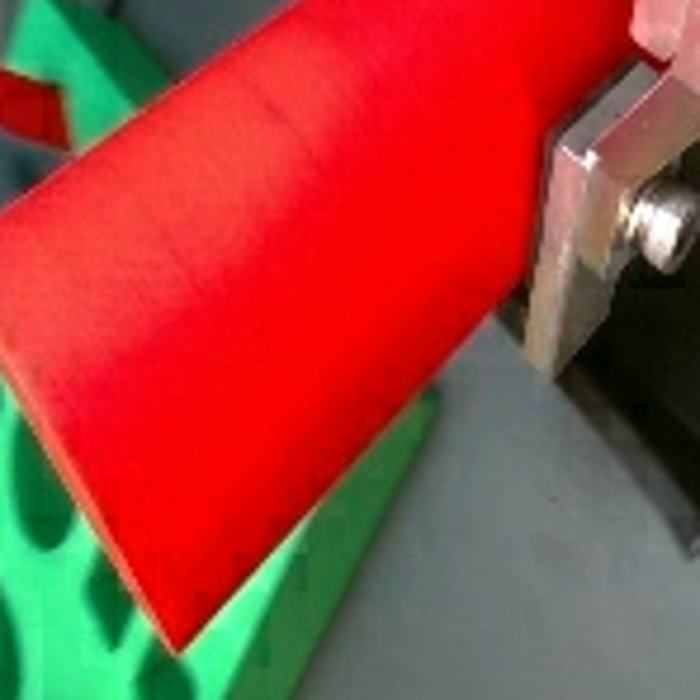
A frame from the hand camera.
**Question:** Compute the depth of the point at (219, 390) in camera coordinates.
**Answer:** 0.099 m

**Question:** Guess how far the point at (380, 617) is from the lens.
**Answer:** 0.283 m

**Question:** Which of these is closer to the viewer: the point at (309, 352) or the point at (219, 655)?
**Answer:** The point at (309, 352)

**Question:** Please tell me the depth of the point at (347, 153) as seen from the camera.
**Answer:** 0.108 m

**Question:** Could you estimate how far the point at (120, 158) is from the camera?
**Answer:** 0.107 m

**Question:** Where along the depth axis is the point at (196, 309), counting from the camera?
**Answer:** 0.098 m

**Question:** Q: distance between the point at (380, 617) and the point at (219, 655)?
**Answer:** 0.061 m

